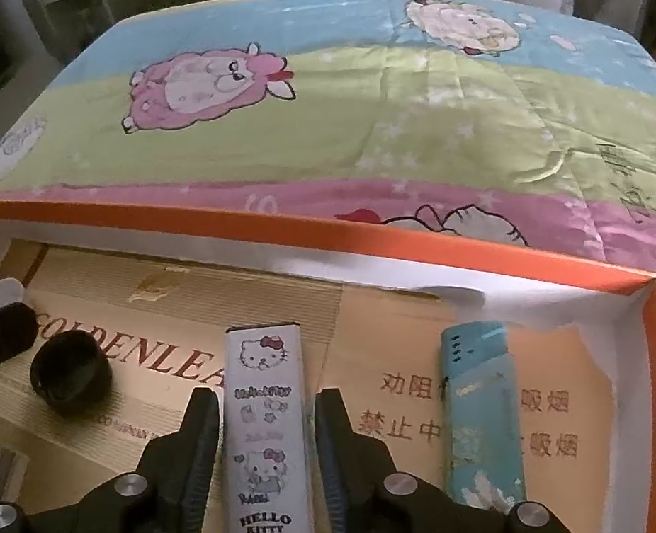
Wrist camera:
does the surface at [409, 170] sit further than 8 cm away from the lens
(yes/no) Yes
Camera-to-surface at [462, 373] range? No need to be exact. 13 cm from the camera.
Now find how far the surface at [149, 268] is from the surface at [404, 76]. No need to be exact. Estimated: 18 cm.
What distance is there between the surface at [462, 373] and the surface at [297, 408]? No need to be exact. Close to 5 cm.
What's the length of the vector from the surface at [358, 346] to the surface at [574, 373]? No need to be exact. About 8 cm apart.
Depth ordering question: the surface at [404, 76] in front of the surface at [297, 408] relative to the camera? (yes/no) No
I'd like the distance from the camera to the surface at [574, 373]. No need to be exact. That's 13 cm.
